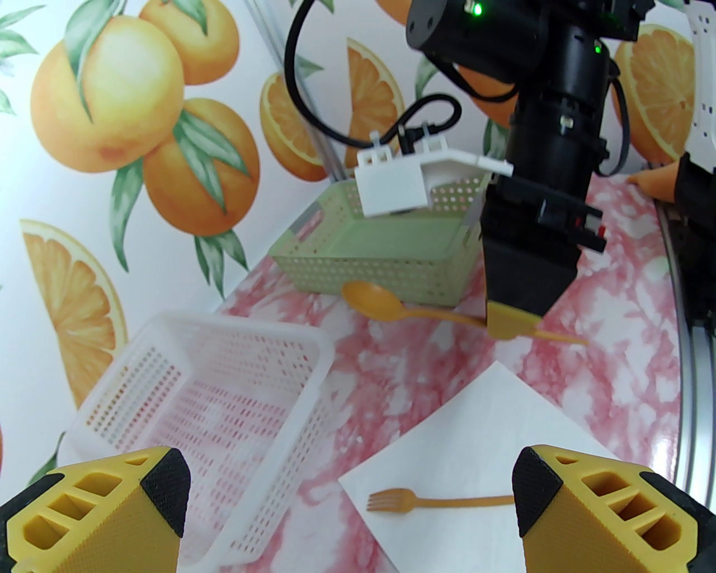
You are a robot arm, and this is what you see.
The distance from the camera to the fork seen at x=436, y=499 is 28 centimeters.
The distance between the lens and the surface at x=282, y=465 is 26 centimeters.
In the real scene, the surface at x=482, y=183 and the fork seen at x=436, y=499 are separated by 39 centimeters, point to point.
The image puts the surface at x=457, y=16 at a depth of 13 centimeters.
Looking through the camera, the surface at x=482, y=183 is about 48 centimeters away.
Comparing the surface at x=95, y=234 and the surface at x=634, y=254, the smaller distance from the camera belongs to the surface at x=634, y=254.
